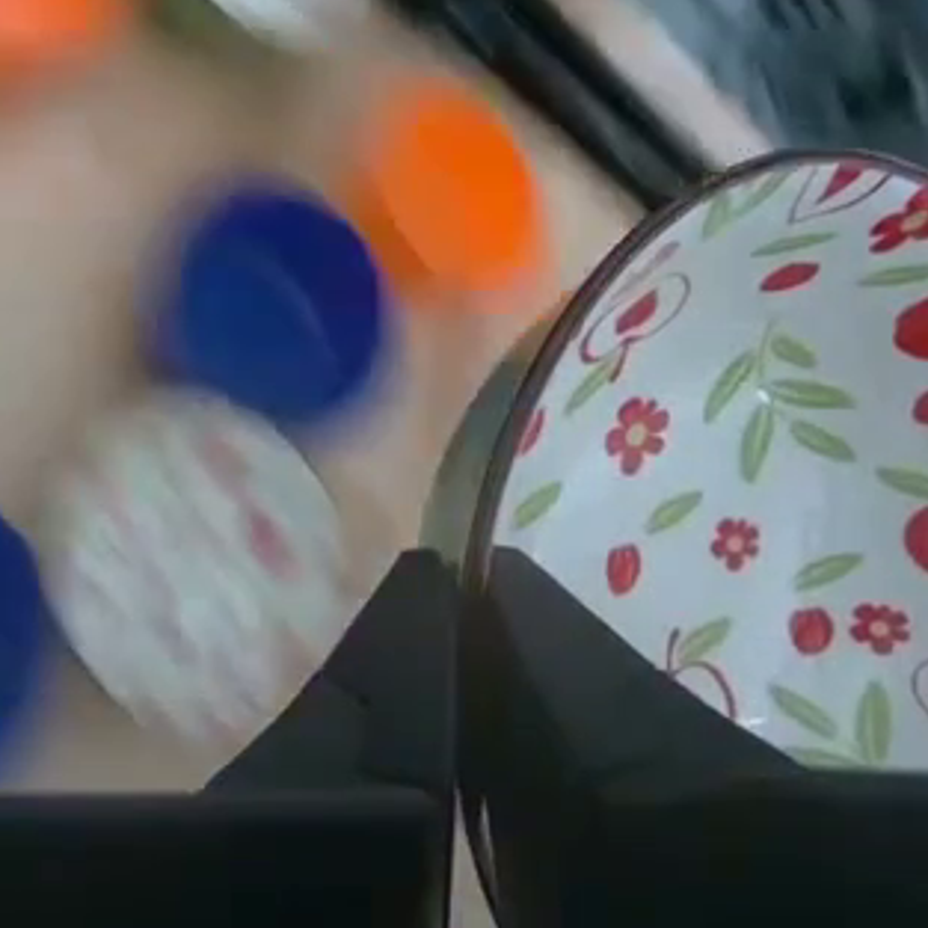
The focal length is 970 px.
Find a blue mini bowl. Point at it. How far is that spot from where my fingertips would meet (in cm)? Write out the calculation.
Where the fingertips would meet: at (459, 594), depth ≈ 10.9 cm
Blue mini bowl: at (274, 312), depth ≈ 46.0 cm
Forward = object depth - fingertip depth = 46.0 - 10.9 = 35.1 cm
Right of the fingertips ≈ -5.4 cm
Down from the fingertips ≈ -7.4 cm
Distance = √(forward² + right² + down²) = √(35.1² + (-5.4)² + (-7.4)²) = 36.3 cm
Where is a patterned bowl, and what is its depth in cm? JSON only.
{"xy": [796, 478], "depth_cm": 16.5}
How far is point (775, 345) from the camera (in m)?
0.158
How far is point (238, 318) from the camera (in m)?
0.450
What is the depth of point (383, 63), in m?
0.556
